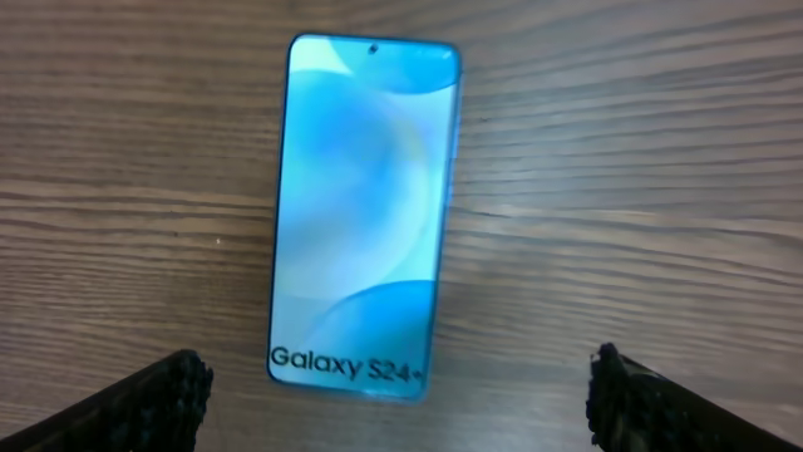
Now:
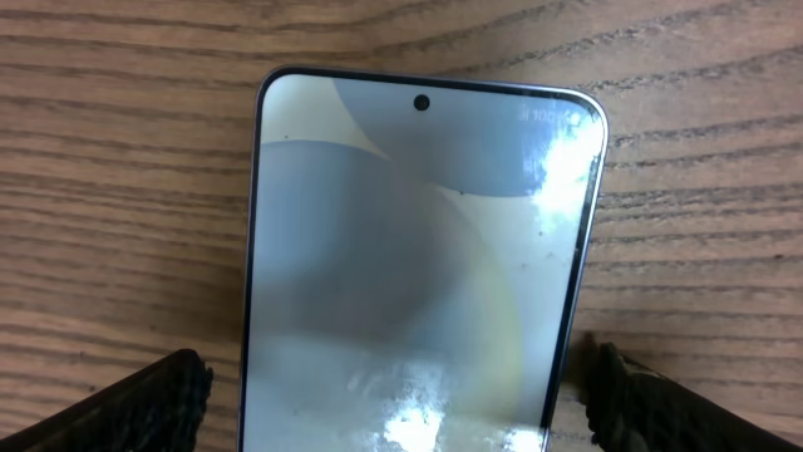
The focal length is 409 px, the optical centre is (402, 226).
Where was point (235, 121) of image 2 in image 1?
[272, 66]
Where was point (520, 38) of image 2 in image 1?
[421, 19]
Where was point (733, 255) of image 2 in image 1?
[531, 125]
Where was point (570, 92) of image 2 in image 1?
[444, 43]
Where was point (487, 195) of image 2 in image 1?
[407, 94]
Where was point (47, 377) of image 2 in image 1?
[145, 230]
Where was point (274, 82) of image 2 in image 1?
[297, 39]
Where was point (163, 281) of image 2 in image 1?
[225, 161]
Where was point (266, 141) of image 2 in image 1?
[292, 71]
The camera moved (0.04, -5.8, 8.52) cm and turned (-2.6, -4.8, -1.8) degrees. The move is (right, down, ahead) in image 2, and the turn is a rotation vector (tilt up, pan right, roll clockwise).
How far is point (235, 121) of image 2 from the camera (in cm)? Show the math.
In image 1: (272, 66)
Lens distortion: small
Corrected for the turn = (272, 66) rotated by (2.6, 4.8, 1.8) degrees = (312, 45)
Shift in x = 312 − 235 = 77 px
Pixels from centre = 312 − 402 = -90 px
Depth = (focal length × move right − pixels from centre × move ahead) ÷ shift = (409 × 0.04 − (-90) × 8.52) ÷ 77 = (16.36 − (-766.8)) ÷ 77 = 783.16 ÷ 77 = 10.2 cm
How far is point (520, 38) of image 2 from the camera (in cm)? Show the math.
In image 1: (421, 19)
Lens distortion: small
Corrected for the turn = (421, 19) rotated by (2.6, 4.8, 1.8) degrees = (463, -5)
Shift in x = 463 − 520 = -57 px
Pixels from centre = 463 − 402 = 61 px
Depth = (focal length × move right − pixels from centre × move ahead) ÷ shift = (409 × 0.04 − 61 × 8.52) ÷ (-57) = (16.36 − 519.72) ÷ (-57) = -503.36 ÷ (-57) = 8.8 cm
